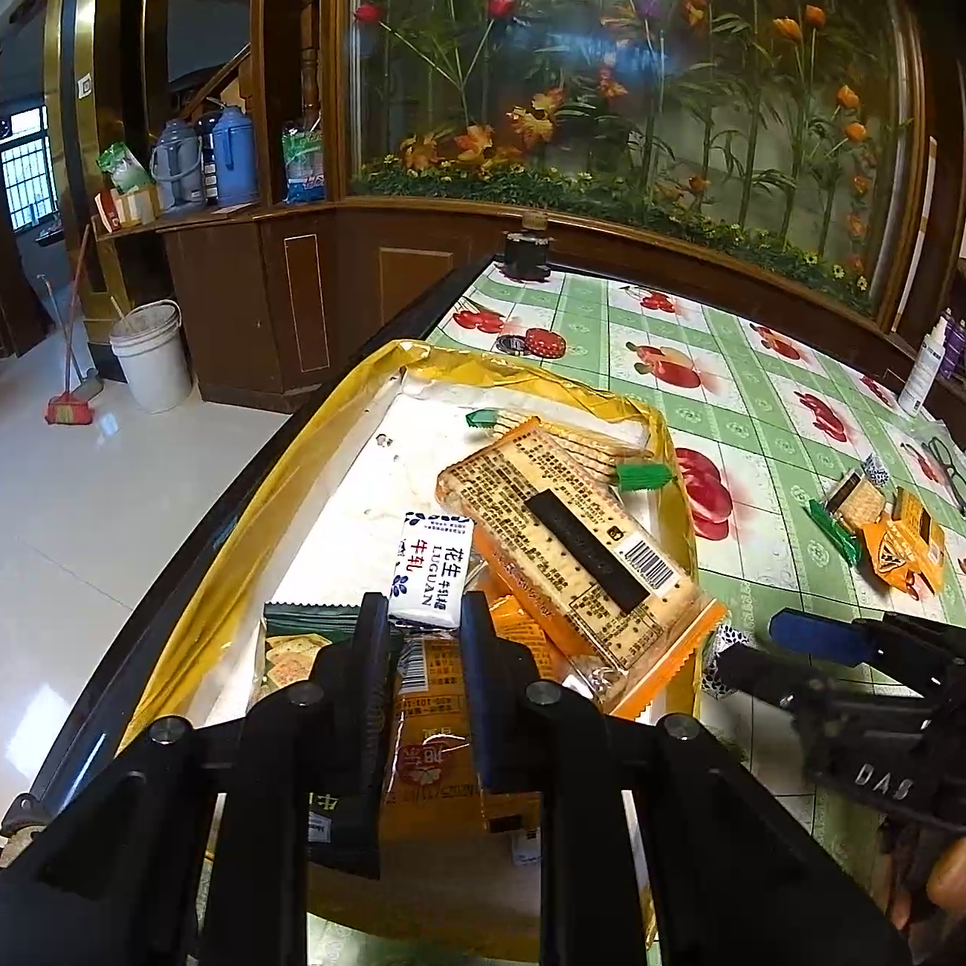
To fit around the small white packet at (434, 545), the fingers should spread 0.8 inches.
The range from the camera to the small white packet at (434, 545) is 5.1 inches.
